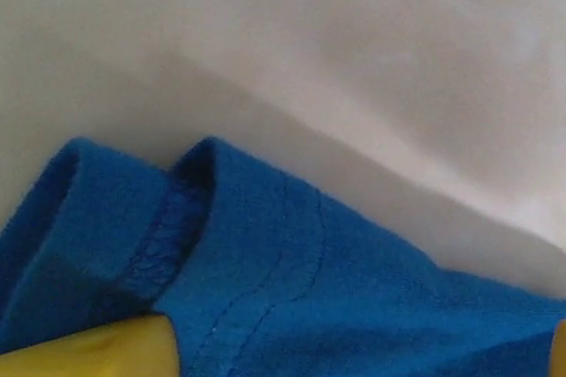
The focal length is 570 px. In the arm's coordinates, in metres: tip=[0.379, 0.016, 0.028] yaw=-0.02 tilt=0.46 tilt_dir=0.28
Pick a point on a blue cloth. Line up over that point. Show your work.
Blue cloth: pixel (342, 358)
Where the gripper would land: (344, 322)
Gap right in the picture ≈ 0.000 m
Gap up in the picture ≈ -0.010 m
Picture right, in the arm's axes = (cos(yaw), sin(yaw)) = (cos(-0.02), sin(-0.02)) = (1.000, -0.020)
Picture up, in the arm's axes = (-sin(yaw), cos(yaw)) = (0.020, 1.000)
Move = gap right × picture right + gap up × picture up = 0.000 × (1.000, -0.020) + (-0.010) × (0.020, 1.000) = (0.000, -0.010) m
New position = tip + move = (0.379, 0.016) + (0.000, -0.010) = (0.379, 0.006) m
Length of the move = √(0.000² + (-0.010)²) = 0.010 m
Lined up already (within 0.02 m)? 0.010 < 0.02, so yes
